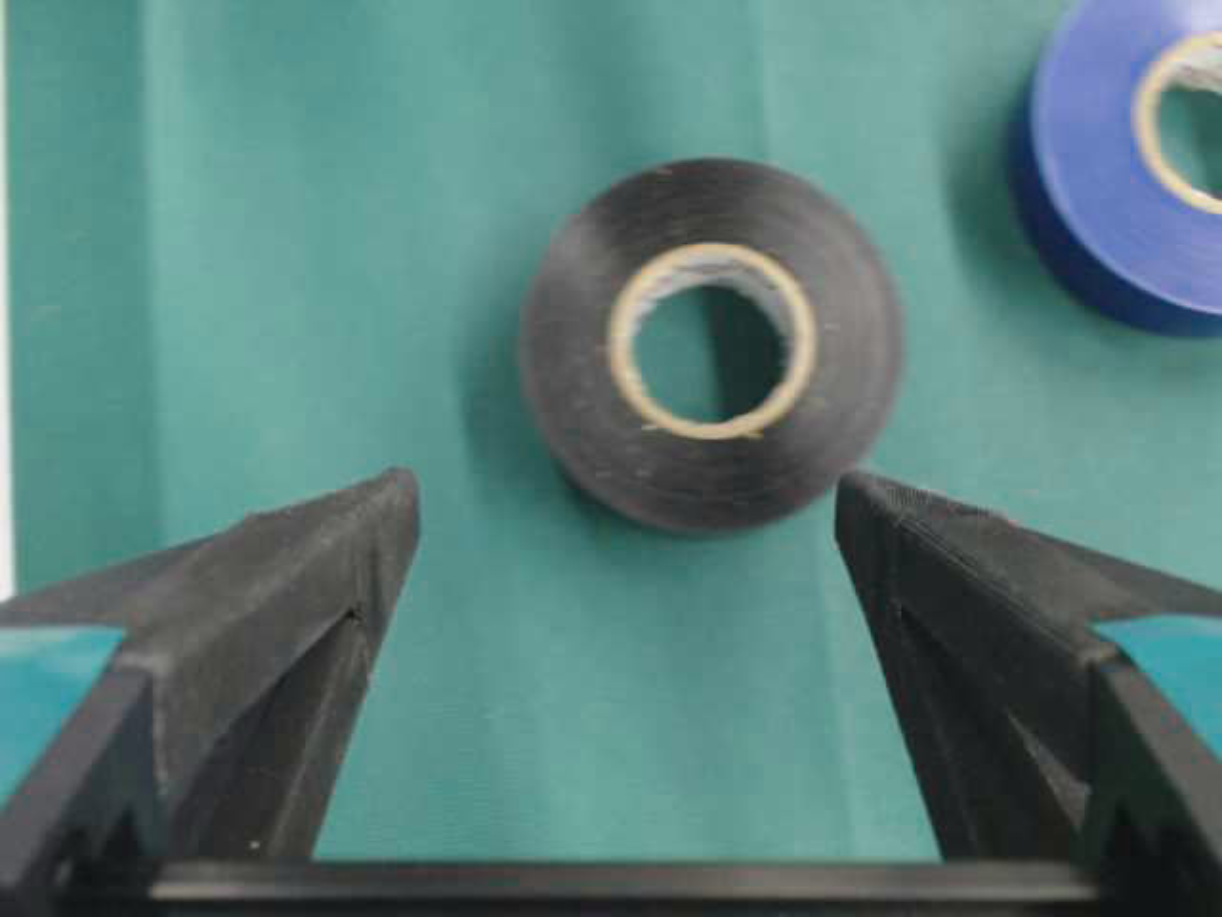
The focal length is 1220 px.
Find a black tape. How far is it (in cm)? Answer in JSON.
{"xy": [669, 478], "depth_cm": 21.6}
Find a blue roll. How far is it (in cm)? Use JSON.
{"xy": [1127, 234], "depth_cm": 22.2}
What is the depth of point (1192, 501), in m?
0.231
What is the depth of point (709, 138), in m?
0.244
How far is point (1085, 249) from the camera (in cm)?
22.3
